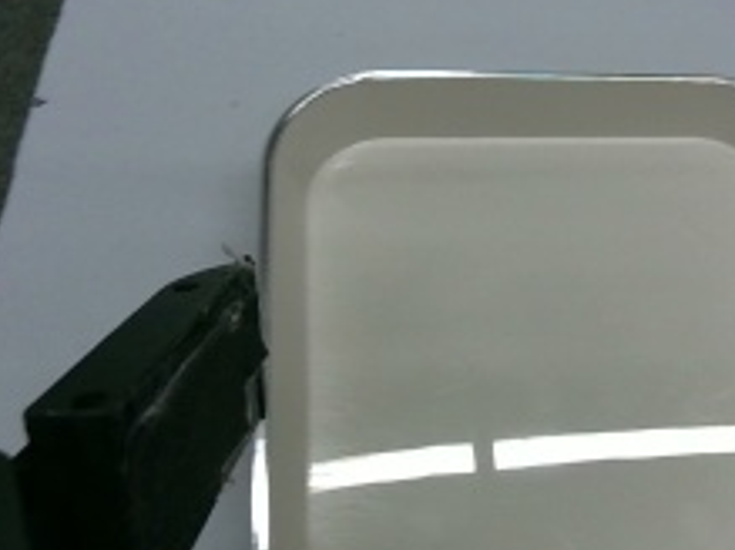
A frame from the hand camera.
Operator: Estimate depth: the point at [511, 280]. Answer in centimetres. Roughly is fine. Write numbers in words.
Robot: eighteen centimetres
Operator: If you measured from the camera, would the point at [115, 424] or the point at [719, 313] be closer?
Robot: the point at [115, 424]
Operator: What's the distance from my viewpoint to the point at [75, 21], in centimetres? Roughly is fine. Write numbers in words.
Robot: twenty-three centimetres
Operator: How far is the point at [139, 347] from me, looking through this camera, in centimetres? Roughly is fine. Write numbers in words.
Robot: eight centimetres
Operator: Using depth, how far is the point at [719, 313] from the point at [139, 347], in centimetres? Roughly is fine. Write numbers in words.
Robot: fifteen centimetres
